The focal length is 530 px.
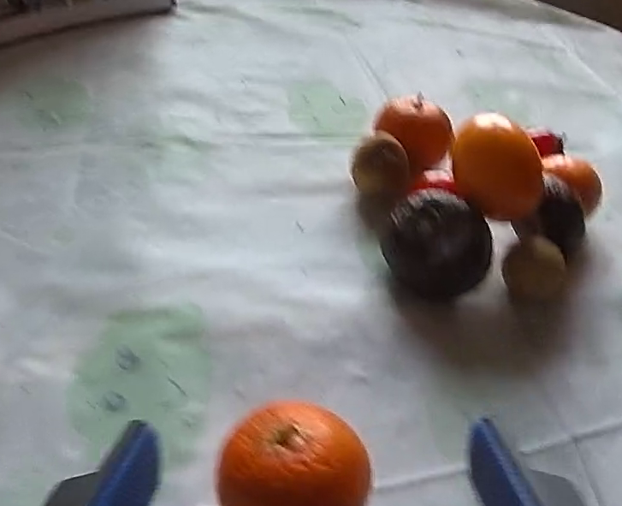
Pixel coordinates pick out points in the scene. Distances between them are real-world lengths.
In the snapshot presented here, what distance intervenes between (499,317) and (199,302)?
0.371 ft

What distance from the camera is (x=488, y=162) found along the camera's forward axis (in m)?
0.189

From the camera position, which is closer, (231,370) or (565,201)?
(231,370)

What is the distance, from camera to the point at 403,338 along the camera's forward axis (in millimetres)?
181

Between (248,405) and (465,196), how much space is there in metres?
0.113

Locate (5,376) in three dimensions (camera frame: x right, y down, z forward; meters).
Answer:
(-0.098, 0.038, 0.145)

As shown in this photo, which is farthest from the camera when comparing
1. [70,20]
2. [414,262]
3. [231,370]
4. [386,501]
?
[70,20]

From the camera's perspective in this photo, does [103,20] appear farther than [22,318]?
Yes

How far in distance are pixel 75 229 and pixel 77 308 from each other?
0.134 feet

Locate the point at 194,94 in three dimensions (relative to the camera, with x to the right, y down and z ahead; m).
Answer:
(-0.065, -0.089, 0.281)

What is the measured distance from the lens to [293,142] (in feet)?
0.847

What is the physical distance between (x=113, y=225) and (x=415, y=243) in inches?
4.60

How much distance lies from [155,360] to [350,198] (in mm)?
115

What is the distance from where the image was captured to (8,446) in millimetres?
129

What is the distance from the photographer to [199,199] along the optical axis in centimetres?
21.7

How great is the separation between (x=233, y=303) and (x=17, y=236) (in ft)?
0.309

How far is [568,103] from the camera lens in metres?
0.365

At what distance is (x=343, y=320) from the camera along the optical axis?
0.599 feet

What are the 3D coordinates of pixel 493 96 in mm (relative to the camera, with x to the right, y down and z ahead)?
(126, -110, 341)

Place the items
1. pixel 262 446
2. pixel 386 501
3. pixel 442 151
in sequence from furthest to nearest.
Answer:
pixel 442 151 > pixel 386 501 > pixel 262 446

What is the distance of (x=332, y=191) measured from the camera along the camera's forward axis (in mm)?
234

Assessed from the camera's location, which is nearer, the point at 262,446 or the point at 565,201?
the point at 262,446

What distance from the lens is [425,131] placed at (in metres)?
0.238
